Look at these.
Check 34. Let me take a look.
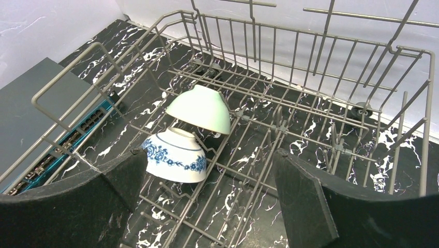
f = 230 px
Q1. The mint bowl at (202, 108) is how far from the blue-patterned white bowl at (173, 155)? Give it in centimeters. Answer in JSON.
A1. {"value_cm": 8.6}

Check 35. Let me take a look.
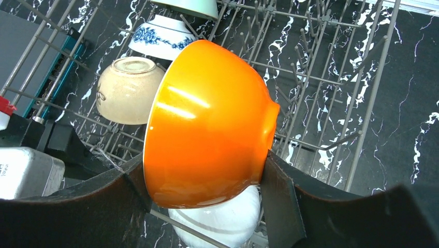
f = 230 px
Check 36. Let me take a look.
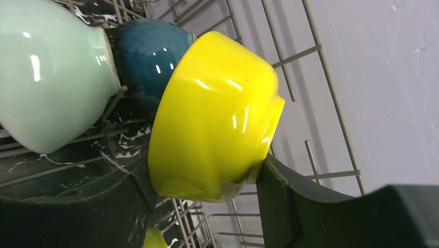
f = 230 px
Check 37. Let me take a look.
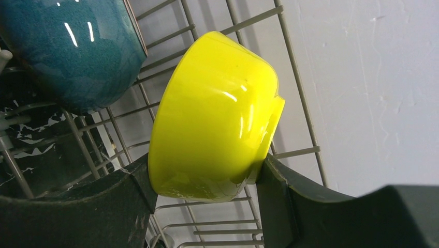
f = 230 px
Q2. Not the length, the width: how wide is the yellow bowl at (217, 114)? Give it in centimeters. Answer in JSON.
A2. {"value_cm": 6.1}

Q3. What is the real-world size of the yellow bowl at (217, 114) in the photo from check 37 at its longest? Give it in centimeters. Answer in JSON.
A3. {"value_cm": 9.1}

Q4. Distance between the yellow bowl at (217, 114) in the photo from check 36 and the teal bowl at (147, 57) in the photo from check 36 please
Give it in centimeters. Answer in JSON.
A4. {"value_cm": 14.5}

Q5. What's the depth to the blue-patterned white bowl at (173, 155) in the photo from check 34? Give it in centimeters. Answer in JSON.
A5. {"value_cm": 31.4}

